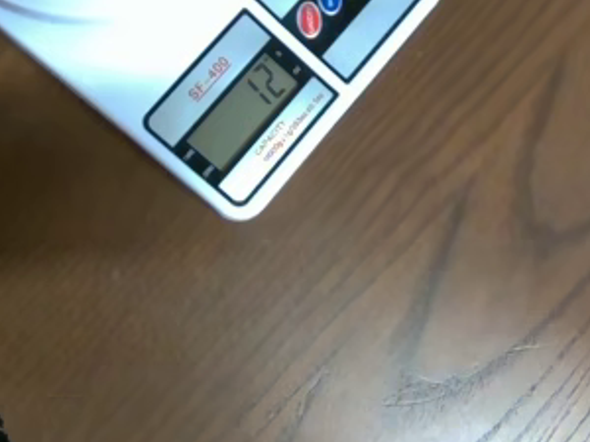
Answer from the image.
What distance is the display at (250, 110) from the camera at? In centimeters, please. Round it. It's 27 cm away.
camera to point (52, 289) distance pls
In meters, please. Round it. Roughly 0.27 m from the viewpoint.
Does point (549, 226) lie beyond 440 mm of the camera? No
